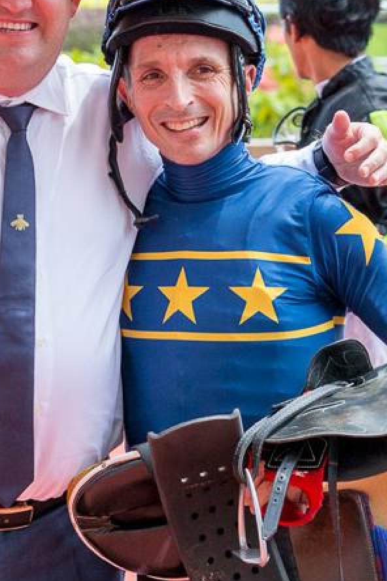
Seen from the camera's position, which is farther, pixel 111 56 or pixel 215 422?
pixel 111 56

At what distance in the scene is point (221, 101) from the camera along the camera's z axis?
2.99m

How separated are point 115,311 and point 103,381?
4.4 inches

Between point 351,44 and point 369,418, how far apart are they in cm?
269

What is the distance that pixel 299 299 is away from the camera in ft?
9.58

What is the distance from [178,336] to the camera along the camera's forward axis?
9.61 ft

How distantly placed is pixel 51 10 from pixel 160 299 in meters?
0.53

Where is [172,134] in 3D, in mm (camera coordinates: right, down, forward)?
(-32, -237, 2971)

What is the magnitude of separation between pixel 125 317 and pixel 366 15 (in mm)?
2300

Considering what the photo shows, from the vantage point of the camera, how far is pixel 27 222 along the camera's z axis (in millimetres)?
3074

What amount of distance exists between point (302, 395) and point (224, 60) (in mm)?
605

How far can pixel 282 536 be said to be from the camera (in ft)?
8.85

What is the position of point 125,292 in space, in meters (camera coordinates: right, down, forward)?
(-0.11, 0.00, 3.05)

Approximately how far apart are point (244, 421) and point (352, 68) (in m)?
2.40

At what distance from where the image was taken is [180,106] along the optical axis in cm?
295

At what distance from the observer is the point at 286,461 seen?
254cm

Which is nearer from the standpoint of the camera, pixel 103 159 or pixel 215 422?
pixel 215 422

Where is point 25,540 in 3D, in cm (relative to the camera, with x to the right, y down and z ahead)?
(-26, 39, 307)

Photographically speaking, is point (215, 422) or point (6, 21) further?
point (6, 21)

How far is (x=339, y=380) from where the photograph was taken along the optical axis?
2766mm

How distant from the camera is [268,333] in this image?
9.46 ft
